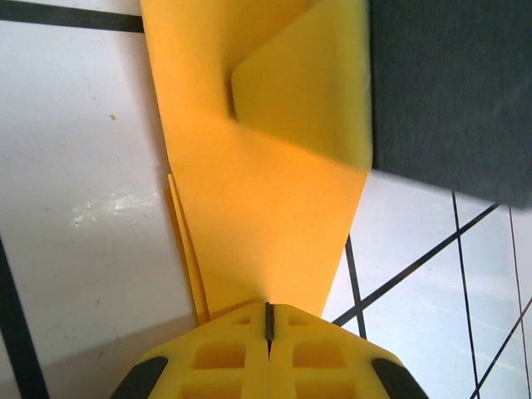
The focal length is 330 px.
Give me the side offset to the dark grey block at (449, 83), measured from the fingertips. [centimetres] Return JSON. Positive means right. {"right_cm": 3.1}
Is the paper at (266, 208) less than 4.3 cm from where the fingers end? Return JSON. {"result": true}
